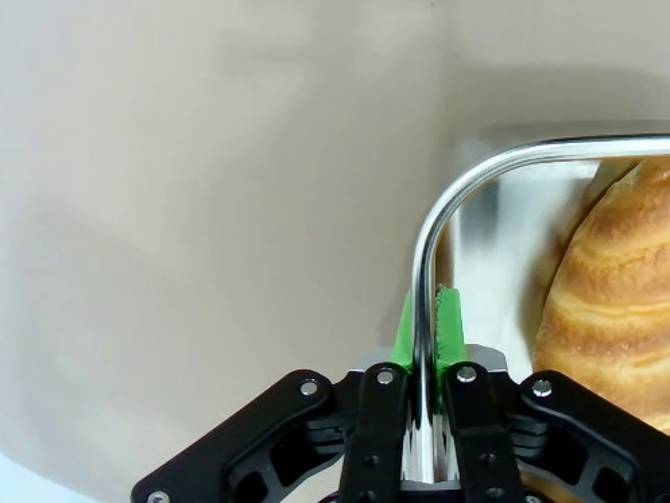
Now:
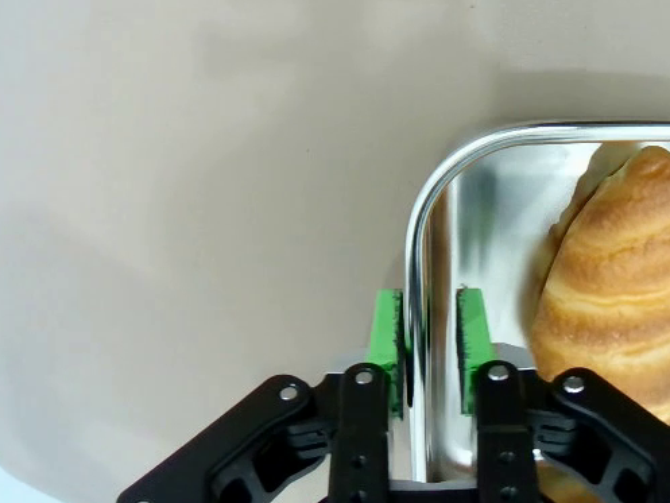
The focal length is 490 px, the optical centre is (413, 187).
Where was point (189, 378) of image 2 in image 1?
[184, 346]
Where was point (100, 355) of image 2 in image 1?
[102, 326]
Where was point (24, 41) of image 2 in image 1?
[43, 35]
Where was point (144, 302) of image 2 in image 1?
[145, 273]
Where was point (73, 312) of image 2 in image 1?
[79, 285]
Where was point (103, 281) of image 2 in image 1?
[107, 253]
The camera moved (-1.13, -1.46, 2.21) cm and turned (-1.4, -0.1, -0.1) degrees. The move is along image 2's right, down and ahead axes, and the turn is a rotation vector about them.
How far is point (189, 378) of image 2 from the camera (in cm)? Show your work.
Match in image 1: (184, 346)
Lens distortion: too large to triangulate
Depth by eye ≈ 20.3 cm
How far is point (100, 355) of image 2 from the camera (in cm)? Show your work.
Match in image 1: (102, 326)
Lens distortion: too large to triangulate
Depth by eye ≈ 20.2 cm
